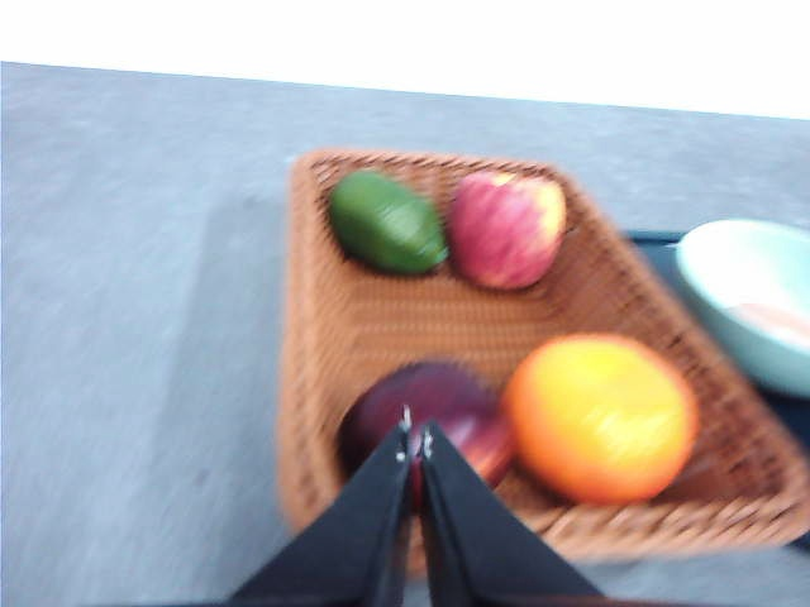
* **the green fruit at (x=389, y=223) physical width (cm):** 5.5
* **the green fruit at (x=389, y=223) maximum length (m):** 0.084
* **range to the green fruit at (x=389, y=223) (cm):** 34.5
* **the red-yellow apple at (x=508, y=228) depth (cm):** 33.5
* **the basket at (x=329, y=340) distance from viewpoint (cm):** 27.2
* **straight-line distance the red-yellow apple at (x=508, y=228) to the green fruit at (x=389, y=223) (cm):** 7.1
